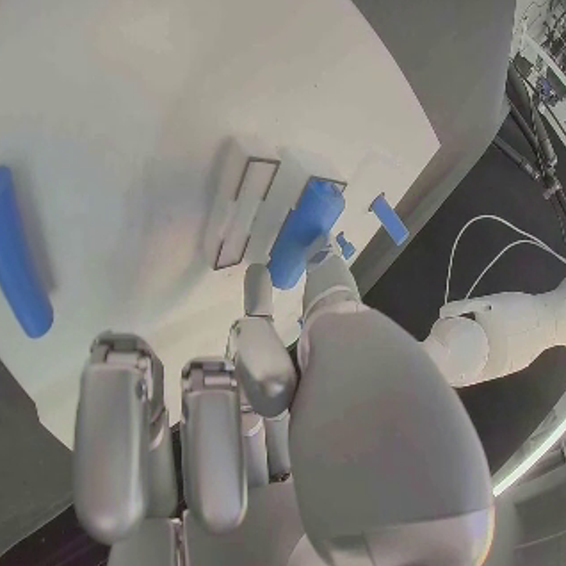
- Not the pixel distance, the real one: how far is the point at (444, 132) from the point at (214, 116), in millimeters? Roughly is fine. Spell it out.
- two hundred seventy-nine millimetres
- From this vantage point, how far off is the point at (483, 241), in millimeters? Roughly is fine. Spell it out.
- five hundred thirty-seven millimetres
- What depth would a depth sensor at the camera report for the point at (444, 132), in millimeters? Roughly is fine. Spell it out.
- two hundred thirty-three millimetres
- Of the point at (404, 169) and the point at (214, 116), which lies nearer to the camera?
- the point at (214, 116)
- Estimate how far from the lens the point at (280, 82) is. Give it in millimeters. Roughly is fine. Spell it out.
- ninety-two millimetres
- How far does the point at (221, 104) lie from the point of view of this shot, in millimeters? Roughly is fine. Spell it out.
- eighty-four millimetres
